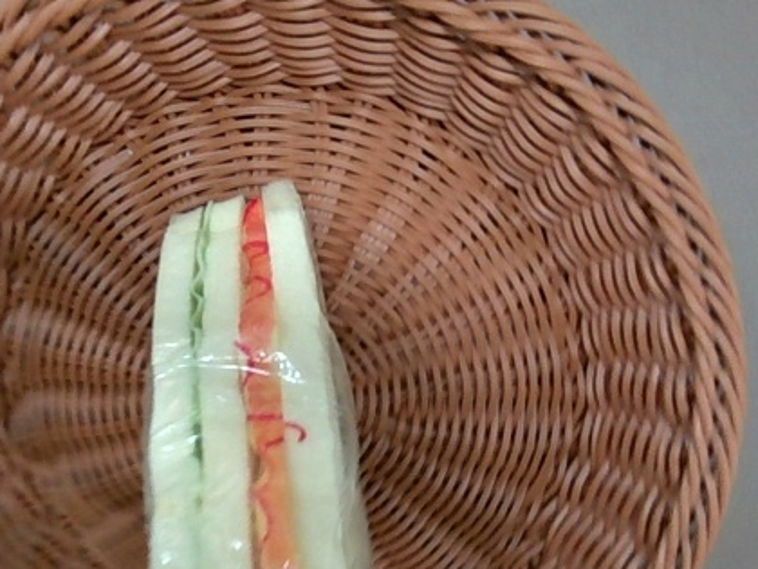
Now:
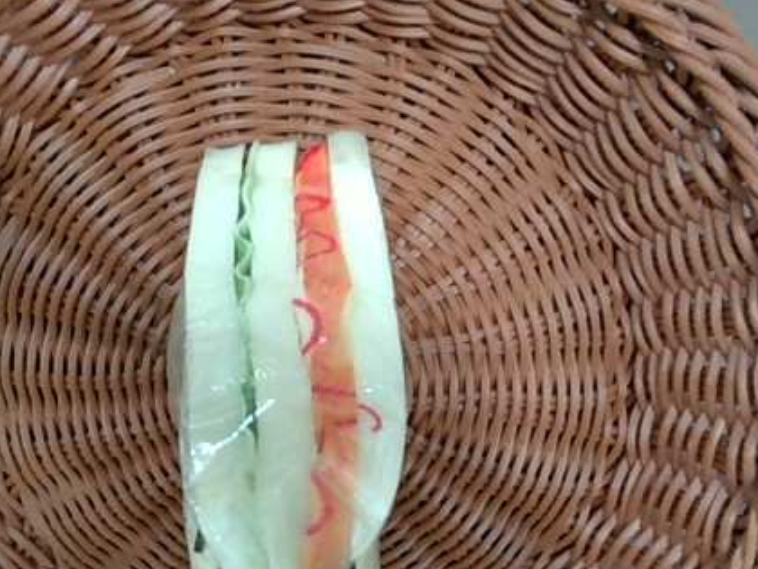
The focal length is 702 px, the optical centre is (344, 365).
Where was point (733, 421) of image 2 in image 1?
[665, 367]
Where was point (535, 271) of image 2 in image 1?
[474, 264]
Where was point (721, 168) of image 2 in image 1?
[604, 156]
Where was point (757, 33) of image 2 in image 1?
[637, 11]
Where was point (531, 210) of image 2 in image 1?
[461, 212]
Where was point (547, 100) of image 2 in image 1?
[455, 115]
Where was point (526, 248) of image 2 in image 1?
[461, 246]
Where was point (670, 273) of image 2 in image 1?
[589, 245]
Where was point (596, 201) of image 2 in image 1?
[518, 191]
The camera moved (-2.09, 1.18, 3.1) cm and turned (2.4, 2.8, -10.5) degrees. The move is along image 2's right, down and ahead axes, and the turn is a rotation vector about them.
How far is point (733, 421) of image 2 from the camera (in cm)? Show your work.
Same point in image 1: (665, 367)
Lens distortion: small
Corrected for the turn = (665, 367) rotated by (-2.4, -2.8, 10.5) degrees = (617, 450)
Parallax in x = 617 - 733 = -116 px
Pixels from centre = 617 - 344 = 273 px
Depth = (focal length * move right - pixels from centre * move ahead) / parallax = (702 * (-2.09) - 273 * 3.1) / (-116) = (-1467.18 - 846.3) / (-116) = -2313.48 / (-116) = 19.9 cm
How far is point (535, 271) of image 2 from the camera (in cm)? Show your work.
Same point in image 1: (474, 264)
Lens distortion: small
Corrected for the turn = (474, 264) rotated by (-2.4, -2.8, 10.5) degrees = (452, 316)
Parallax in x = 452 - 535 = -83 px
Pixels from centre = 452 - 344 = 108 px
Depth = (focal length * move right - pixels from centre * move ahead) / parallax = (702 * (-2.09) - 108 * 3.1) / (-83) = (-1467.18 - 334.8) / (-83) = -1801.98 / (-83) = 21.7 cm
